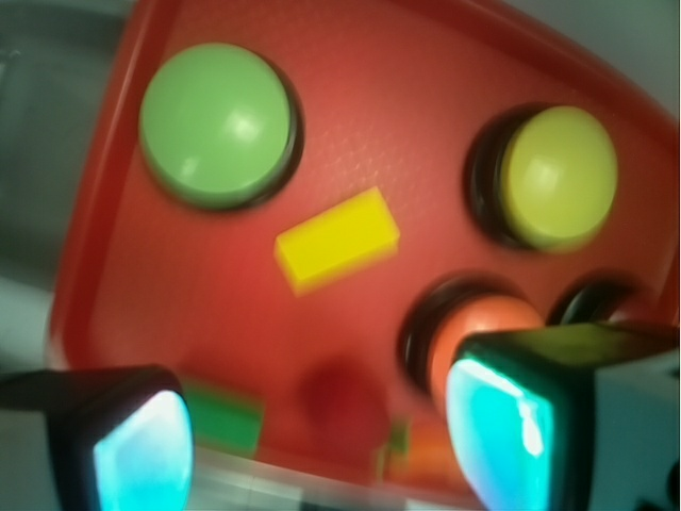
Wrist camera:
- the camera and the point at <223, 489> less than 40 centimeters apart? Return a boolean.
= true
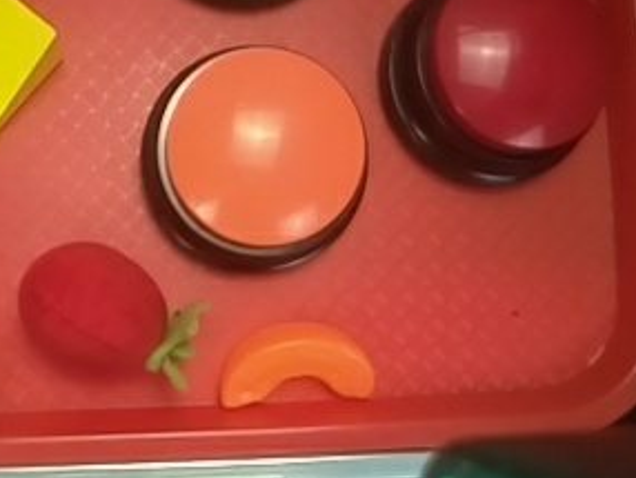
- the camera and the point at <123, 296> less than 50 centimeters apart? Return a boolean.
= true
